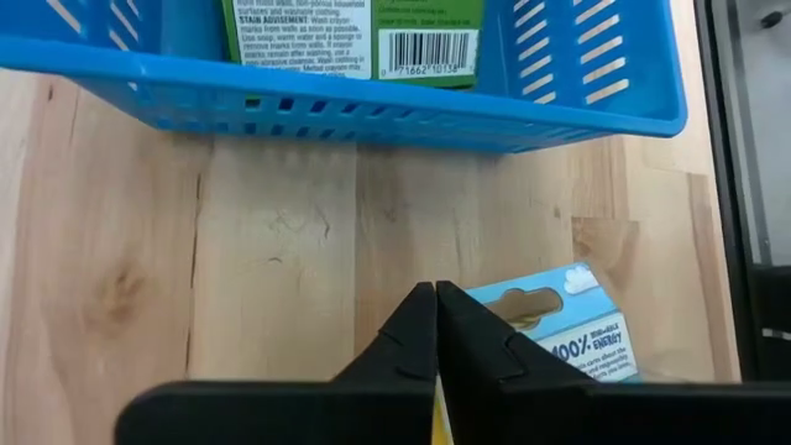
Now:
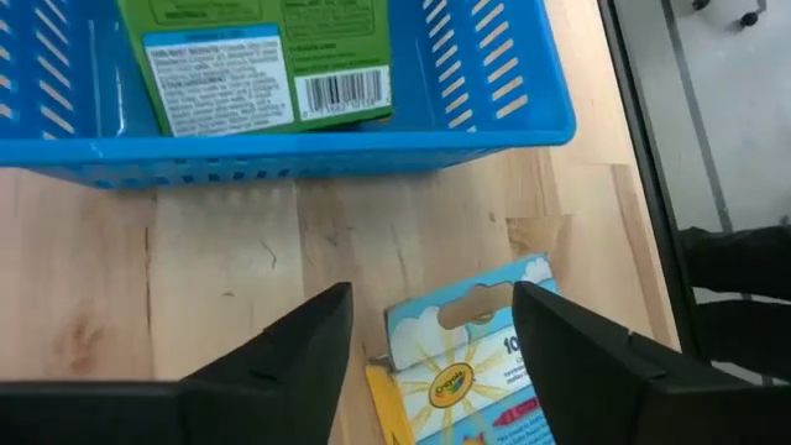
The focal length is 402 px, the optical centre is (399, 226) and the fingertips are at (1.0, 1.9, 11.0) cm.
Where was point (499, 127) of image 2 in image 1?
[597, 110]
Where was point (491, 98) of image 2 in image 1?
[581, 80]
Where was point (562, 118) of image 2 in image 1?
[672, 106]
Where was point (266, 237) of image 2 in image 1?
[321, 204]
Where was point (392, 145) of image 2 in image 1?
[480, 108]
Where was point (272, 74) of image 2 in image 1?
[356, 22]
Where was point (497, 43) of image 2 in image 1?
[598, 20]
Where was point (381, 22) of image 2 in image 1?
out of view
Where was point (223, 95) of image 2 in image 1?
[301, 39]
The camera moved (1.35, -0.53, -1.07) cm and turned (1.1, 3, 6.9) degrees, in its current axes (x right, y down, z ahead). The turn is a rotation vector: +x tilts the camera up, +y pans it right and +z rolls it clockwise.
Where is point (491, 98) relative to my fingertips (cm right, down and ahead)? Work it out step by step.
In image 1: (581, 80)
Lens distortion: small
With the camera's turn undone = (581, 80) rotated by (-1.1, -3, -6.9) degrees = (537, 73)
Disparity in x = 537 − 491 = 46 px
Pixels from centre = 537 − 399 = 138 px
Depth = (focal length × move right − pixels from centre × move ahead) ÷ disparity = (402 × 1.35 − 138 × (-1.07)) ÷ 46 = (542.7 − (-147.66)) ÷ 46 = 690.36 ÷ 46 = 15.0 cm
Right of the camera = (x − centre x) × depth ÷ focal length = (491 − 399) × 15.0 ÷ 402 = 3.4 cm
Down from the camera = (y − centre y) × depth ÷ focal length = (98 − 226) × 15.0 ÷ 402 = -4.8 cm
From the fingertips = (right, down, depth) − fingertips = (3.4, -4.8, 15.0) − (1.0, 1.9, 11.0) = (2.4, -6.7, 4.0) cm
Between the fingers? no
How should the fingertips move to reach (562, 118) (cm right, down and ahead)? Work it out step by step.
In image 1: (672, 106)
Lens distortion: small
With the camera's turn undone = (672, 106) rotated by (-1.1, -3, -6.9) degrees = (626, 89)
Disparity in x = 626 − 562 = 64 px
Pixels from centre = 626 − 399 = 227 px
Depth = (focal length × move right − pixels from centre × move ahead) ÷ disparity = (402 × 1.35 − 227 × (-1.07)) ÷ 64 = (542.7 − (-242.89)) ÷ 64 = 785.59 ÷ 64 = 12.3 cm
Right of the camera = (x − centre x) × depth ÷ focal length = (562 − 399) × 12.3 ÷ 402 = 5.0 cm
Down from the camera = (y − centre y) × depth ÷ focal length = (118 − 226) × 12.3 ÷ 402 = -3.3 cm
From the fingertips = (right, down, depth) − fingertips = (5.0, -3.3, 12.3) − (1.0, 1.9, 11.0) = (4.0, -5.2, 1.3) cm
Between the fingers? no
